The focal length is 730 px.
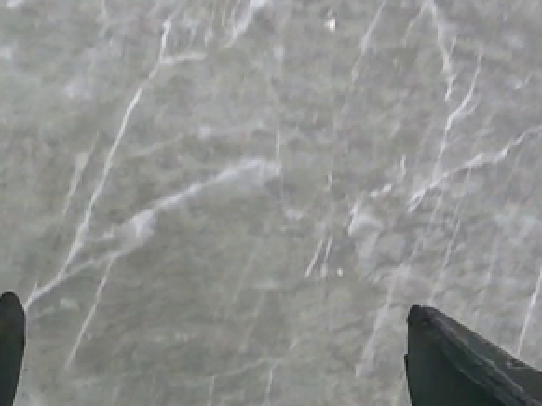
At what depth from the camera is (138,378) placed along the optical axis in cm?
35.4

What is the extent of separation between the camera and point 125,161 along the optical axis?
379 mm

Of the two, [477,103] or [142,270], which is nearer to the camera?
[142,270]

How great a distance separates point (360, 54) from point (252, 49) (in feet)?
0.255

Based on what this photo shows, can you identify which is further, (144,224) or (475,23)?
(475,23)

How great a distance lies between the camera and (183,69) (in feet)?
1.342

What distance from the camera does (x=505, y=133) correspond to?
0.516m

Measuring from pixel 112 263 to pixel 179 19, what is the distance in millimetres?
147

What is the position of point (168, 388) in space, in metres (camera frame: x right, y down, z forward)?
(-0.051, 0.093, 0.360)

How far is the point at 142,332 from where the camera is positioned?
361mm

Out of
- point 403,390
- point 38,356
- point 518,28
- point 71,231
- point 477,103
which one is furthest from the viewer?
point 518,28

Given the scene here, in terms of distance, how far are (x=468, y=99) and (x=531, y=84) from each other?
0.066 m

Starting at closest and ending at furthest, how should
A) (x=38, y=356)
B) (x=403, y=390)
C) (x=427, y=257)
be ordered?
(x=38, y=356), (x=403, y=390), (x=427, y=257)

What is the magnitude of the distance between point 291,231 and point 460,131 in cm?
15.5

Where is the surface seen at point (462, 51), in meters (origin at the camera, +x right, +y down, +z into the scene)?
(0.133, -0.105, 0.516)

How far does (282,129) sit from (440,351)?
31.2 centimetres

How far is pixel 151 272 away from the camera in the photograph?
371 mm

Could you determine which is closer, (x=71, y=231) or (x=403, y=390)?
(x=71, y=231)

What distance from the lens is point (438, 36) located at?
0.509m

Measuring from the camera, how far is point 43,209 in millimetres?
353

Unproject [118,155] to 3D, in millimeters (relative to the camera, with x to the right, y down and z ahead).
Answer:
(-80, -25, 378)

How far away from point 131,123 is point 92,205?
2.00 inches

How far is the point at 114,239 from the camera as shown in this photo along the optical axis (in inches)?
14.41
